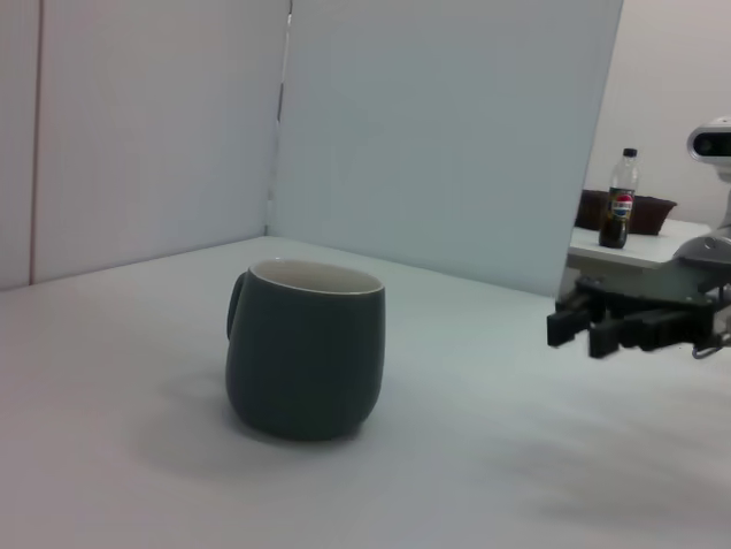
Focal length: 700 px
Prompt: depth of the bottle near (618, 213)
[centimetres] Use a full sentence.
Response: Seen from the camera, the bottle near (618, 213) lies at a depth of 168.4 centimetres.

Prompt: depth of the cup near (306, 353)
[centimetres] Use a full sentence.
Response: Seen from the camera, the cup near (306, 353) lies at a depth of 38.1 centimetres.

Prompt: depth of pixel (683, 85)
[centimetres] Use a full sentence.
Response: Seen from the camera, pixel (683, 85) lies at a depth of 220.0 centimetres.

Prompt: depth of pixel (155, 77)
[centimetres] Use a full sentence.
Response: Seen from the camera, pixel (155, 77) lies at a depth of 68.8 centimetres.

Prompt: depth of pixel (206, 360)
[centimetres] Use a full sentence.
Response: Seen from the camera, pixel (206, 360) lies at a depth of 48.9 centimetres.

Prompt: depth of pixel (669, 452)
[centimetres] Use a full sentence.
Response: Seen from the camera, pixel (669, 452) lies at a depth of 44.7 centimetres.

